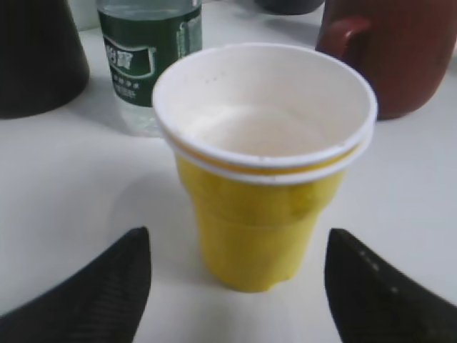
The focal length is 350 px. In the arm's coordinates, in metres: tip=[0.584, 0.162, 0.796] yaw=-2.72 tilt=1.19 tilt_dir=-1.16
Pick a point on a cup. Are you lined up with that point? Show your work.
Cup: at (235, 244)
Spot straight below the gripper: (236, 263)
Gap right in the image ≈ 0.001 m
Gap up in the image ≈ 0.006 m
Image right, in the arm's axes = (cos(yaw), sin(yaw)) = (cos(-2.72), sin(-2.72)) = (-0.912, -0.409)
Image up, in the arm's axes = (-sin(yaw), cos(yaw)) = (0.409, -0.912)
Move = gap right · image right + gap up · image up = 0.001 · (-0.912, -0.409) + 0.006 · (0.409, -0.912) = (0.002, -0.006) m
Target = tip + move = (0.584, 0.162) + (0.002, -0.006) = (0.586, 0.156) m
Distance to move = √(0.002² + (-0.006)²) = 0.006 m
Lined up (within 0.02 m)? 0.006 < 0.02, so yes
